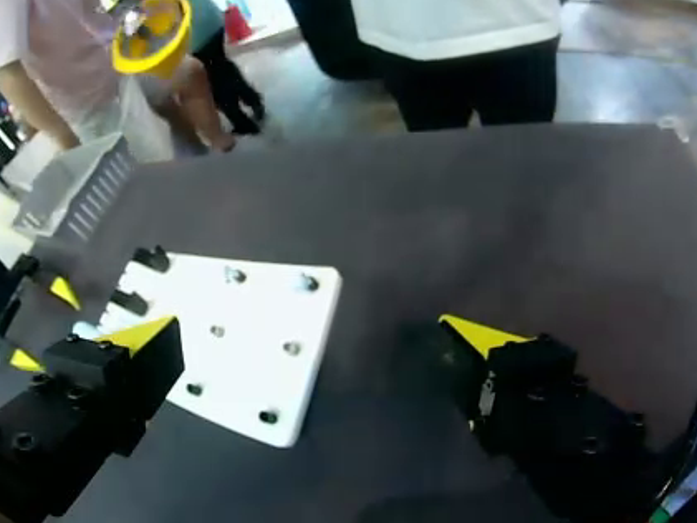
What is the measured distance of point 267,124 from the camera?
6.111 ft

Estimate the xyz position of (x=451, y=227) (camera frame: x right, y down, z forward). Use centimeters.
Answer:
(9.0, -2.8, 29.9)

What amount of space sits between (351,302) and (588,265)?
0.652 ft

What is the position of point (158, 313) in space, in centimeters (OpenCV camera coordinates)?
(-20.8, 6.5, 34.7)

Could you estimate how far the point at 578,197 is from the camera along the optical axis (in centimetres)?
26.2

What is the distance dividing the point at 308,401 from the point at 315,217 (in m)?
0.185

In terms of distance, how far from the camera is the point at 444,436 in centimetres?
21.5

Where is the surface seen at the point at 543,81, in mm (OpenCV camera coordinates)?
(358, -300, 495)

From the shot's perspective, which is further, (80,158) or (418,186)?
(80,158)

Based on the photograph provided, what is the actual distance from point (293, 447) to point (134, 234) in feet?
1.283

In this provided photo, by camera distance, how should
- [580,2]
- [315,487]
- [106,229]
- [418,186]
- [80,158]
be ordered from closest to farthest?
[315,487] < [418,186] < [106,229] < [80,158] < [580,2]

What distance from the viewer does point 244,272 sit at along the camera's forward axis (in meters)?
0.340

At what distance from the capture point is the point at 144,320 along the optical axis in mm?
348

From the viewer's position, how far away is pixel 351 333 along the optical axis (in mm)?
279

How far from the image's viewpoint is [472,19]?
1.302 ft

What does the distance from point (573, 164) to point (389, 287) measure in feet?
0.699

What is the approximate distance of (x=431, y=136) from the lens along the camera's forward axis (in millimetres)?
366

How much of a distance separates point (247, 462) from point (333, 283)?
171mm

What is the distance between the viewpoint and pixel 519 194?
28.8 centimetres

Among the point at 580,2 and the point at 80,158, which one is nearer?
the point at 80,158

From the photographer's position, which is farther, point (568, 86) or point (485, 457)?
point (568, 86)

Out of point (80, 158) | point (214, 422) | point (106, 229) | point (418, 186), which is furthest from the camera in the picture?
point (80, 158)

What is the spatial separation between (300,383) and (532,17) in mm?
563
